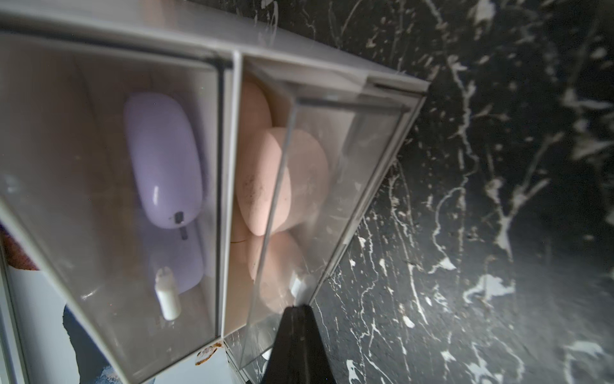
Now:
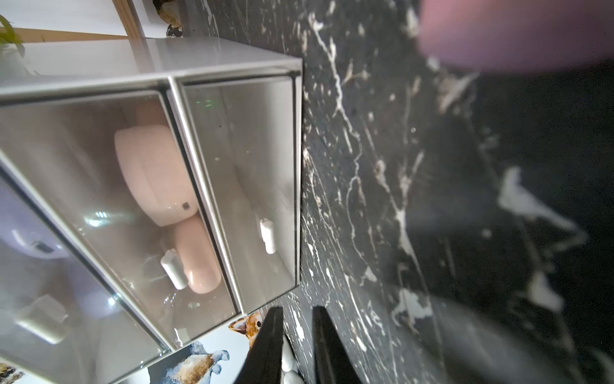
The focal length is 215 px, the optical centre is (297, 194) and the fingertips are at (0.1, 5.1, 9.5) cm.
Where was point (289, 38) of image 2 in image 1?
[410, 63]
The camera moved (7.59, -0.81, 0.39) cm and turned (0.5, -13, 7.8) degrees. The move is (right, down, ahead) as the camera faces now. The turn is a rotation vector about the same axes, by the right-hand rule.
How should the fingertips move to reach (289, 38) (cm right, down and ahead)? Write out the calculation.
Same point in image 1: (410, 63)
Lens distortion: small
Without the rotation = (410, 63) rotated by (-0.5, 13, -7.8) degrees = (458, 26)
Shift in x = 458 - 289 = 169 px
Pixels from centre = 458 - 297 = 161 px
Depth = (focal length * move right - pixels from centre * move ahead) / shift = (215 * 7.59 - 161 * 0.39) / 169 = (1631.85 - 62.79) / 169 = 1569.06 / 169 = 9.3 cm
Right of the camera ≈ -0.4 cm
Down from the camera ≈ -6.3 cm
Offset = (right, down, depth) - fingertips = (-0.4, -6.3, 9.3) - (0.1, 5.1, 9.5) = (-0.5, -11.4, -0.2) cm
Between the fingers? no
